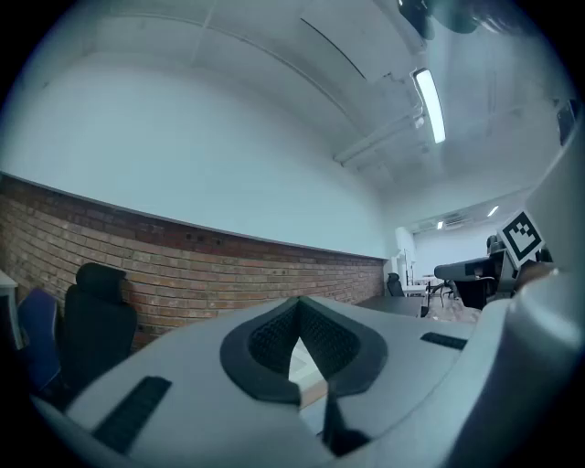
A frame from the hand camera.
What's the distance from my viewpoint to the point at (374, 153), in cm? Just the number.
203.1
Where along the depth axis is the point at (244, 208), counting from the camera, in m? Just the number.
0.871
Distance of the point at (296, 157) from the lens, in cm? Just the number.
130.9
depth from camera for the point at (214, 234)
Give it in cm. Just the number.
84.7
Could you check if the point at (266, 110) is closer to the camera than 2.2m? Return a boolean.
true
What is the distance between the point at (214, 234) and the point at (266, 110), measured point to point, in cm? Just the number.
138.8
